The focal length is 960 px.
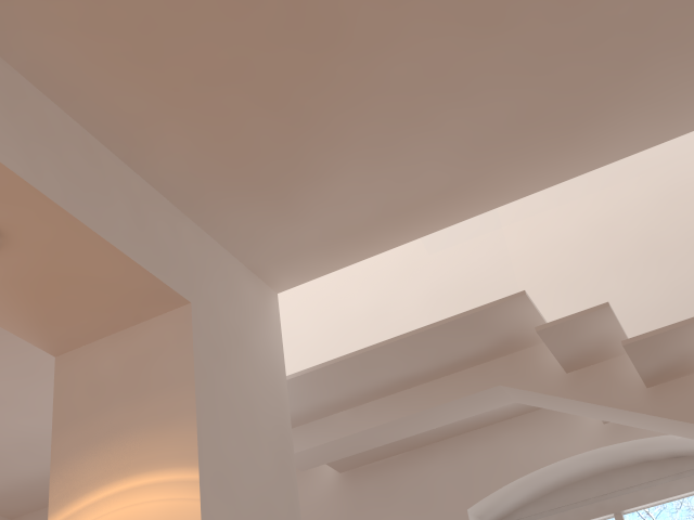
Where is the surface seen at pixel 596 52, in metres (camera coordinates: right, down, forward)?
(0.86, -0.72, 3.31)

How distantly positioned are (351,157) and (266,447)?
1153 millimetres

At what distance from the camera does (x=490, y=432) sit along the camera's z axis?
4.86m

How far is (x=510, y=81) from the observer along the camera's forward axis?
3.38m

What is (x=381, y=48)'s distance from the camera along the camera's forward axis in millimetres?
3172

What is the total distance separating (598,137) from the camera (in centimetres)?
369

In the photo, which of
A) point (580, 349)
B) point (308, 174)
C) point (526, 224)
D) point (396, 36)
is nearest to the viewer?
point (396, 36)

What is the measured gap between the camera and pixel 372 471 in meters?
5.06

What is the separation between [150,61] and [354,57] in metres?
0.66

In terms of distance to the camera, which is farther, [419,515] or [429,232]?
[419,515]

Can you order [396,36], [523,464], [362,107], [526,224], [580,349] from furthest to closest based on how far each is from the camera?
[526,224], [523,464], [580,349], [362,107], [396,36]

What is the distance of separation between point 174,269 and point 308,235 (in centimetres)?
67

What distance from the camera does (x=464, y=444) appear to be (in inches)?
193

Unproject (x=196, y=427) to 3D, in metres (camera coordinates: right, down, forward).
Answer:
(-0.51, 0.57, 3.27)

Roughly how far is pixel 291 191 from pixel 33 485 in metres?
3.01

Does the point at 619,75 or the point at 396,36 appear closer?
the point at 396,36

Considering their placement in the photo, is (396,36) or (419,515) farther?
(419,515)

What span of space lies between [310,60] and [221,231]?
38.1 inches

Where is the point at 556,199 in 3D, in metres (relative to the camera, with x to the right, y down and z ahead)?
(1.17, -0.33, 5.33)

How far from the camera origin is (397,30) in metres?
3.12

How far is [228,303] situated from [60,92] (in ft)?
3.56

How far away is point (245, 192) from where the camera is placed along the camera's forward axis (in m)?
3.70

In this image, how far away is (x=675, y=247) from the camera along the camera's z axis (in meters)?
4.87
